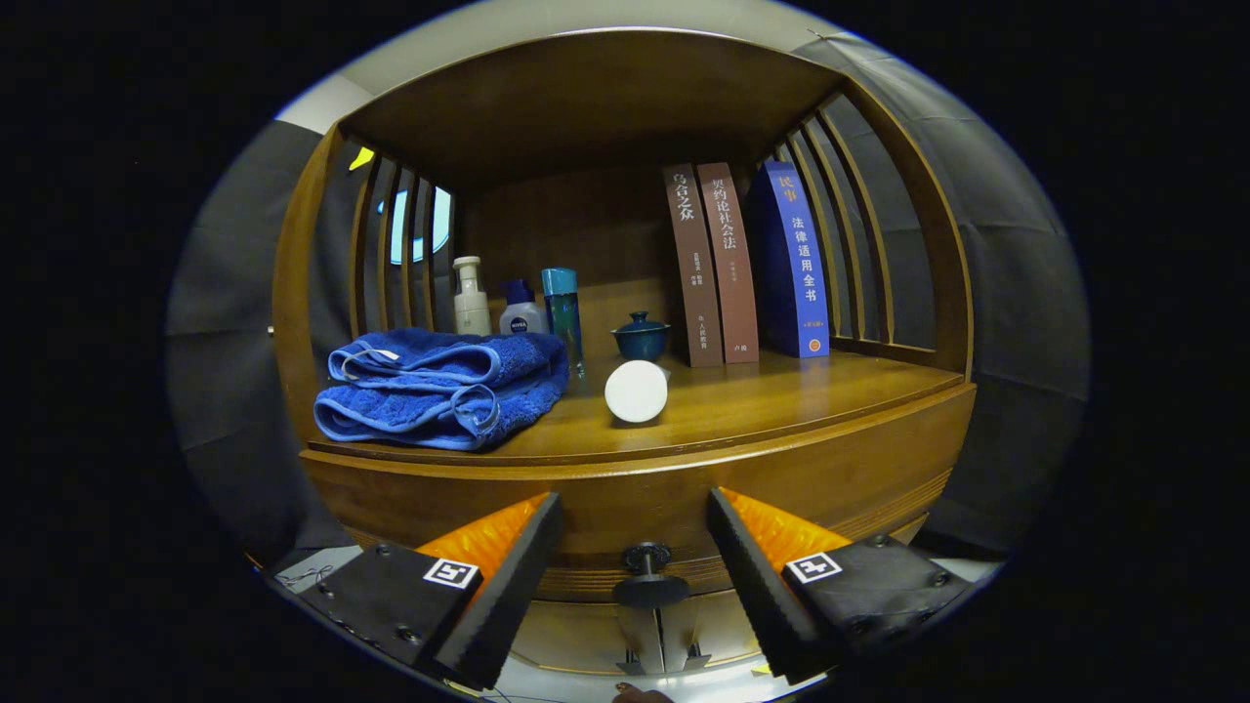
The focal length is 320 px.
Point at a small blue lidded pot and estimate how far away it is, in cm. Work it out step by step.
Position in the image: (641, 338)
Edge pixels: (622, 327), (663, 352)
Apparent span = sqrt((663 - 622)^2 + (352 - 327)^2) = 48 px
Real span ≈ 6.0 cm
Depth = focal length * real span / apparent span = 320 * 6.0 / 48 = 40.0 cm
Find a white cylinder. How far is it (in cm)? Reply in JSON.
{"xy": [635, 391], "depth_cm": 17.9}
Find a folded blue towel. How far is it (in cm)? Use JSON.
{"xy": [443, 389], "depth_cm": 16.2}
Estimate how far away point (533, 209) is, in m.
0.46
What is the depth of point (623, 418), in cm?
17.9
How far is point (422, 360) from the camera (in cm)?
18.6
